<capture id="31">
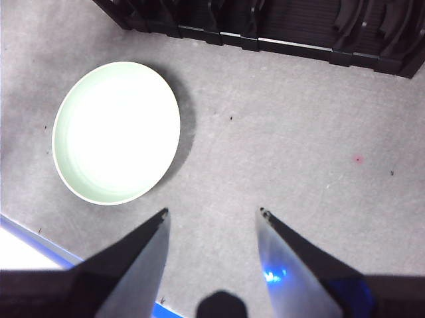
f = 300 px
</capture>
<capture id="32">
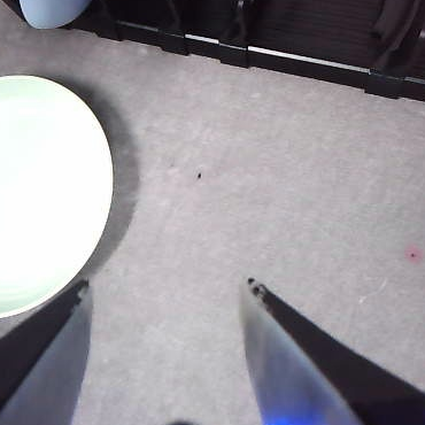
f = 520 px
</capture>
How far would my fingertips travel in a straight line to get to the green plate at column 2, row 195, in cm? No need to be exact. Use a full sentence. Measured at the fingertips, my distance to the green plate at column 2, row 195 is 34cm.
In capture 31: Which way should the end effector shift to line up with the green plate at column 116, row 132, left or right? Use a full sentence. The green plate at column 116, row 132 is positioned to the gripper's left.
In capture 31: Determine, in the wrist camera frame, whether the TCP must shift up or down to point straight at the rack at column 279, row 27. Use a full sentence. Seen from the hand camera, aiming at the rack at column 279, row 27 calls for a shift up.
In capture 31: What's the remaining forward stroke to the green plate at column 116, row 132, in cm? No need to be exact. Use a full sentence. The axial distance from the jaws to the green plate at column 116, row 132 is 31cm.
